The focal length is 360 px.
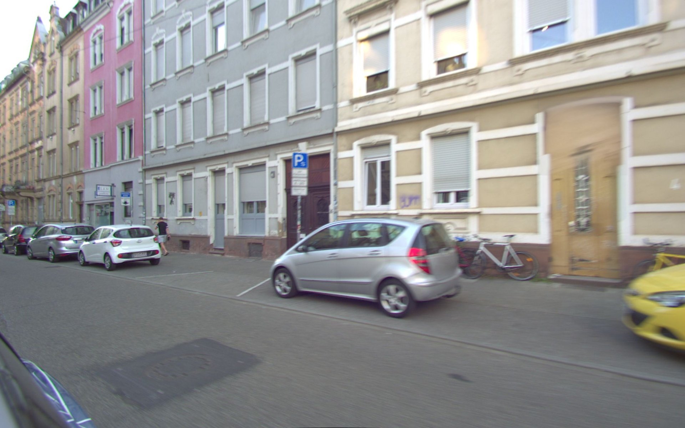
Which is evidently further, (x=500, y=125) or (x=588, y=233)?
(x=500, y=125)

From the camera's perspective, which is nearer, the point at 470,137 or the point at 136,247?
the point at 470,137

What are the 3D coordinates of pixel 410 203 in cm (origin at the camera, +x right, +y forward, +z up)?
(212, 1031, 26)

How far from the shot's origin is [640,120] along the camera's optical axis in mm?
7303

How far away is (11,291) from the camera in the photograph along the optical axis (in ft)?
27.9

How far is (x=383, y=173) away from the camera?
13.8 metres

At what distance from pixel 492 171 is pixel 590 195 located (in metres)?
2.13

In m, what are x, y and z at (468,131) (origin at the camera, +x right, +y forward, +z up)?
(3.52, 9.53, 2.12)

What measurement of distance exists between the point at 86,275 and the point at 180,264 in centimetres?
291

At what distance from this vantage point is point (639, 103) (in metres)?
7.33

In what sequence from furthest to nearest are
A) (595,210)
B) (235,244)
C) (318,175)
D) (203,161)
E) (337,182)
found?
(203,161)
(235,244)
(318,175)
(337,182)
(595,210)

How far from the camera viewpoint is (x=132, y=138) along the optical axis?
22.0 metres

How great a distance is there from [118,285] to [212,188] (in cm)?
763

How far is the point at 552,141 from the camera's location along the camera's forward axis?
839 cm

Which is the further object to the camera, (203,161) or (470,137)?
(203,161)

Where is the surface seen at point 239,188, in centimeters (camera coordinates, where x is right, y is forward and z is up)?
(-416, 1517, 101)

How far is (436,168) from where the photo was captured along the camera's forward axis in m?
10.1

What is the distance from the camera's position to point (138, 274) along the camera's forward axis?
11.1 metres

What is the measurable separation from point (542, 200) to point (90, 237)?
1461 centimetres

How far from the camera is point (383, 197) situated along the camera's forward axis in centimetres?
1372

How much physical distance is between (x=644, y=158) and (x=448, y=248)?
4942 mm

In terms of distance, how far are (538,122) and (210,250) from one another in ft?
44.6

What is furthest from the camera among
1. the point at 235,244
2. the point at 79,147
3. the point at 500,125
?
the point at 79,147
